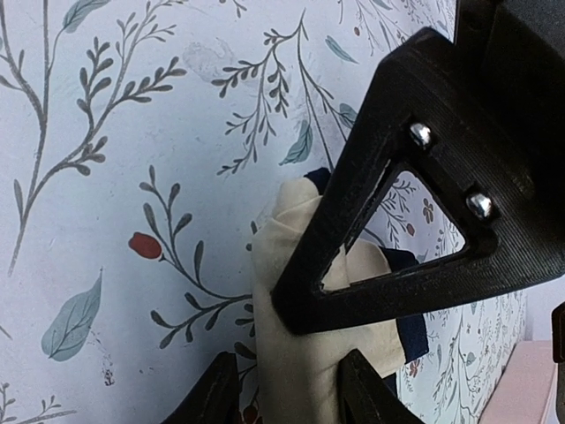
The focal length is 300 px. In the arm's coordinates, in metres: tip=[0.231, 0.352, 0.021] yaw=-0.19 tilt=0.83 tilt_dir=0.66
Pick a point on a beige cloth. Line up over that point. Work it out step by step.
Beige cloth: at (297, 367)
Where the gripper would land: (287, 363)
Offset right in the picture ≈ -0.003 m
Offset up in the picture ≈ 0.001 m
Picture right, in the arm's axes = (cos(yaw), sin(yaw)) = (cos(-0.19), sin(-0.19)) = (0.982, -0.189)
Picture up, in the arm's axes = (-sin(yaw), cos(yaw)) = (0.189, 0.982)
Move = offset right * picture right + offset up * picture up = -0.003 * (0.982, -0.189) + 0.001 * (0.189, 0.982) = (-0.003, 0.002) m
Goal = tip + move = (0.231, 0.352) + (-0.003, 0.002) = (0.228, 0.354) m
Distance to move = sqrt((-0.003)^2 + 0.002^2) = 0.004 m
Lined up before the move (within 0.02 m)? 0.004 < 0.02, so yes
